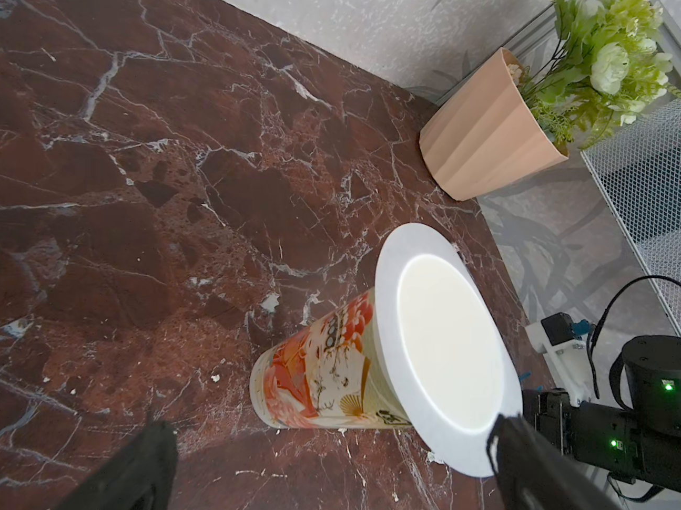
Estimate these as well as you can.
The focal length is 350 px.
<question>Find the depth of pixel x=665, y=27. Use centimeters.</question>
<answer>around 58.4 cm</answer>
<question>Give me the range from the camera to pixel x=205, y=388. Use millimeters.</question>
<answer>around 264 mm</answer>
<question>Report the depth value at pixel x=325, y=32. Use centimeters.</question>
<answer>around 56.8 cm</answer>
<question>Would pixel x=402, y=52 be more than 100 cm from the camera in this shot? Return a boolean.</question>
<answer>false</answer>
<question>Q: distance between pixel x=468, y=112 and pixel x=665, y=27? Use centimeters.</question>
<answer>around 36.3 cm</answer>
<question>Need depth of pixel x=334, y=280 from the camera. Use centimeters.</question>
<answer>around 39.2 cm</answer>
